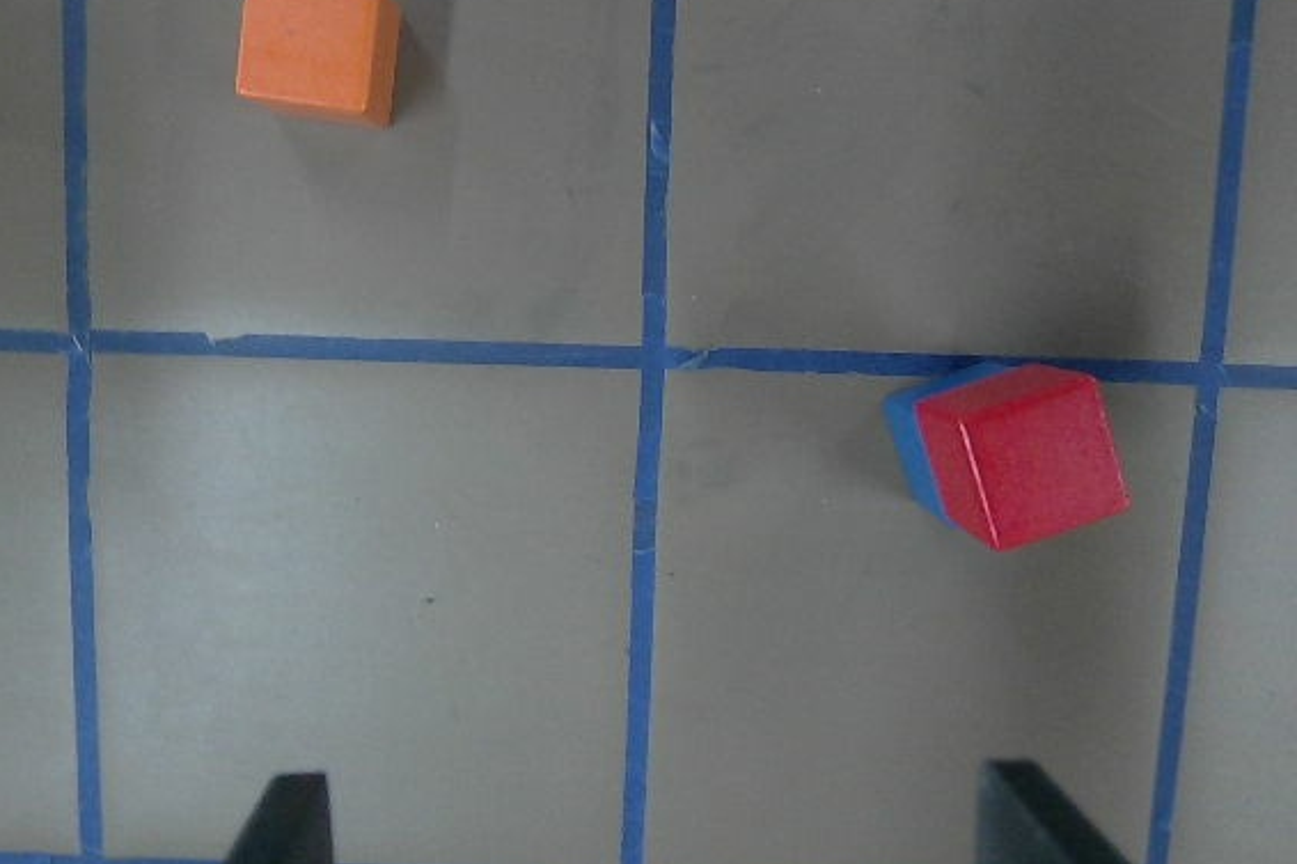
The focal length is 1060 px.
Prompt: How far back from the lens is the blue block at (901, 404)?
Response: Approximately 432mm.

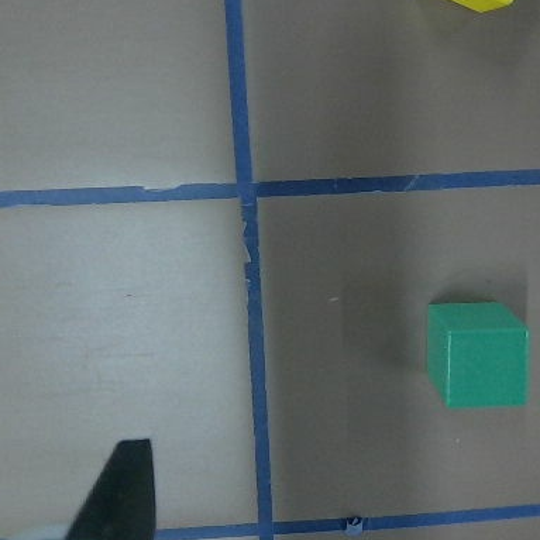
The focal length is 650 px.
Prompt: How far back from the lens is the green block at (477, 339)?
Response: Approximately 381mm.

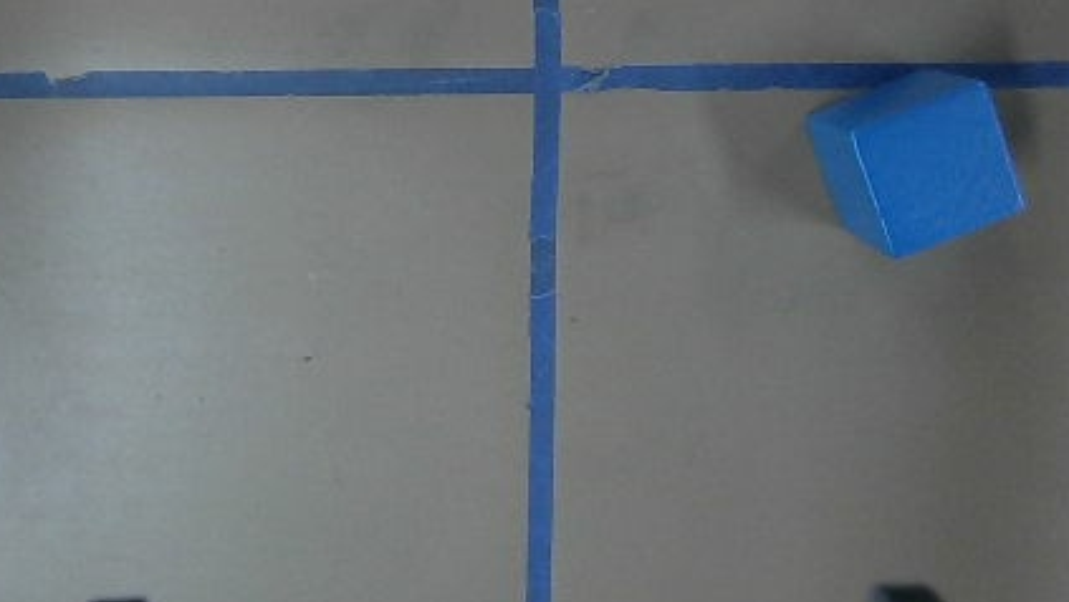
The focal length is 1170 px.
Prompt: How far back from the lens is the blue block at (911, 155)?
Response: Approximately 398mm.

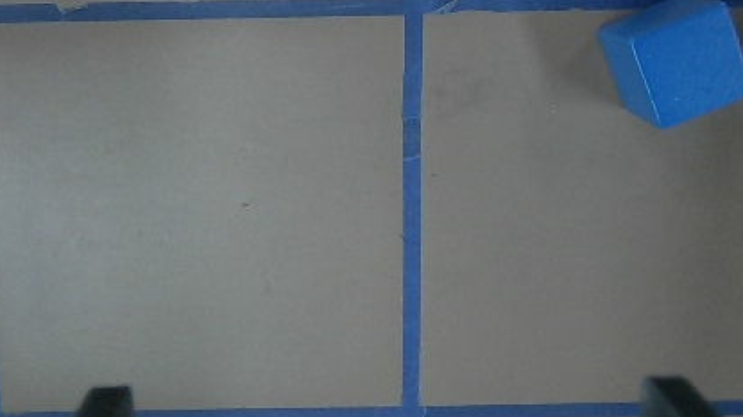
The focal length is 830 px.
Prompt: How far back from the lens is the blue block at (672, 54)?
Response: Approximately 396mm.

